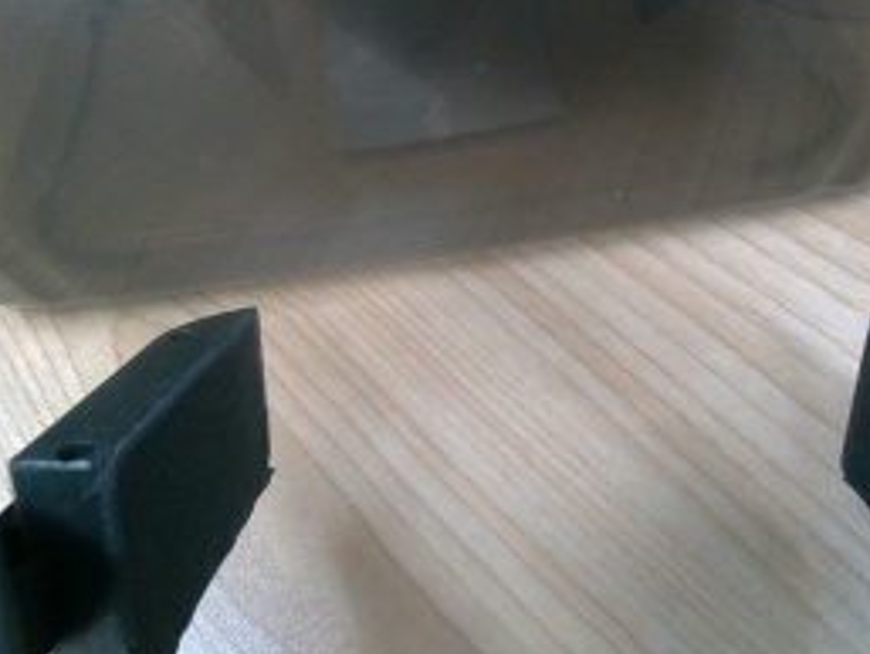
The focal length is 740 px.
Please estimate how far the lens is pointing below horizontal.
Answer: approx. 56 deg
